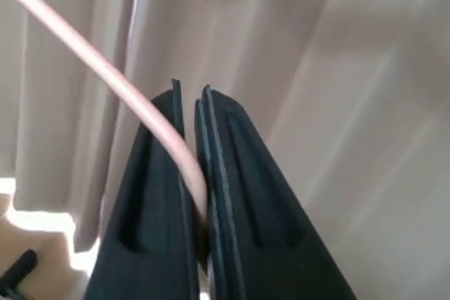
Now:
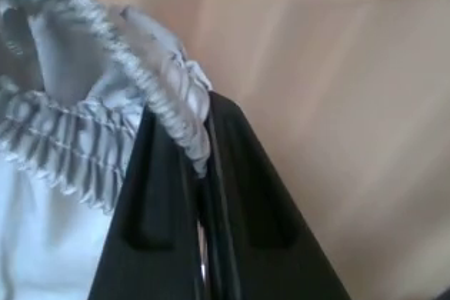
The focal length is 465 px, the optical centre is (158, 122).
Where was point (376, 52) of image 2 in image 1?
[443, 169]
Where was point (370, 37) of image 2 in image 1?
[438, 156]
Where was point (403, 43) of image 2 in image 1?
out of view
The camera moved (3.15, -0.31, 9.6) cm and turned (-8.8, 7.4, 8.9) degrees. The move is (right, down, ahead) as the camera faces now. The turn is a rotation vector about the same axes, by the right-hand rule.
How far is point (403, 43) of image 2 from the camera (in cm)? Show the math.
In image 1: out of view, so can't triangulate
Depth by eye ≈ 54.9 cm
